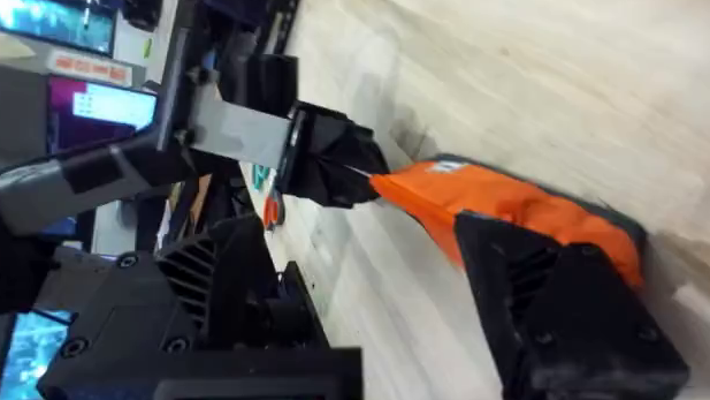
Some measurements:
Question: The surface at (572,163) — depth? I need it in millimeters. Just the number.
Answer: 319

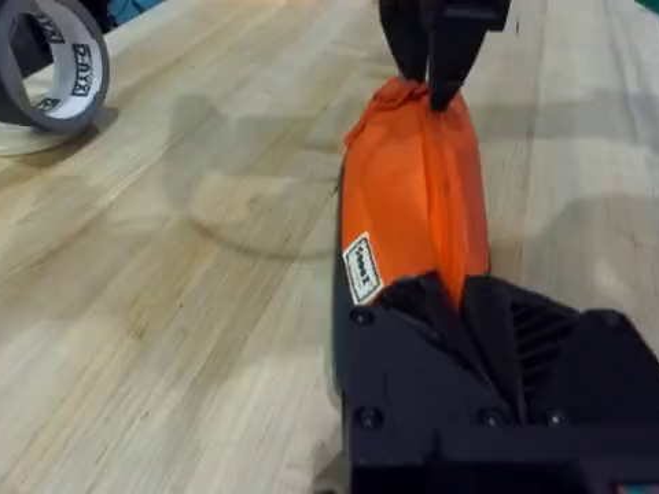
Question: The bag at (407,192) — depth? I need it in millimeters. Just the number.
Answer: 233

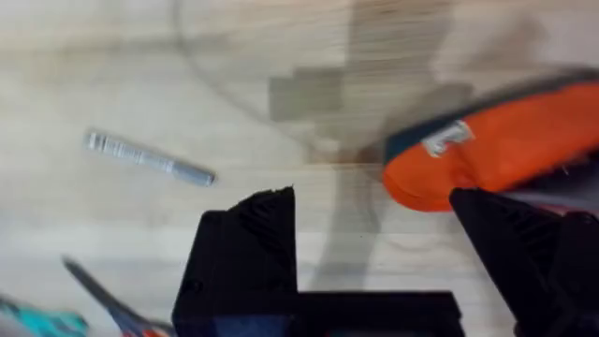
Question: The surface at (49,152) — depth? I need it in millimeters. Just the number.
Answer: 382

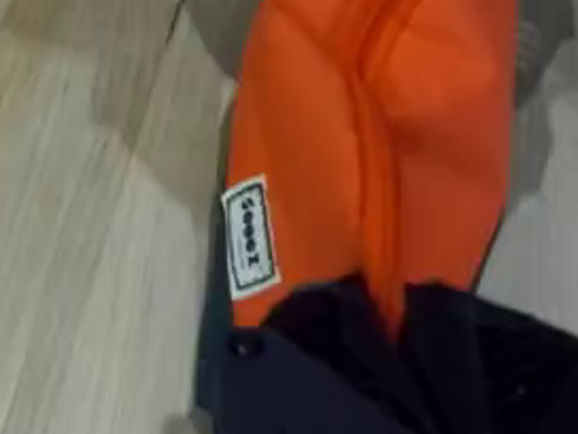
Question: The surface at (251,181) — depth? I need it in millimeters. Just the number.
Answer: 233

